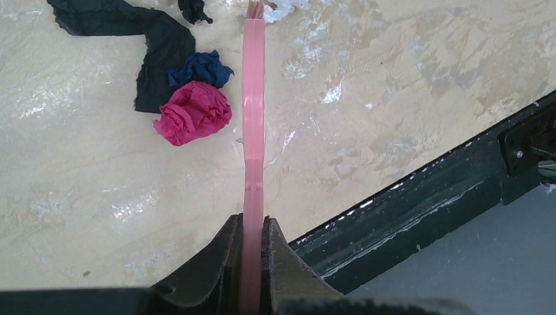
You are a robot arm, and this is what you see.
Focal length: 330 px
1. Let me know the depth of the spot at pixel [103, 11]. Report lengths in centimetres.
27.8 cm
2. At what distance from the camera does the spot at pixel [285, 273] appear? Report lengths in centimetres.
8.3 cm
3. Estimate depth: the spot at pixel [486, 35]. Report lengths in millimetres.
400 mm
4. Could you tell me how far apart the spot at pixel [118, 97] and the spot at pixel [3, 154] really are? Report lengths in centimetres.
11.4 cm
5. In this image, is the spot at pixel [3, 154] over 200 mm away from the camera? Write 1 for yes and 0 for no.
1
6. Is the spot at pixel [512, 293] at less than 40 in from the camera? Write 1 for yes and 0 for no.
1
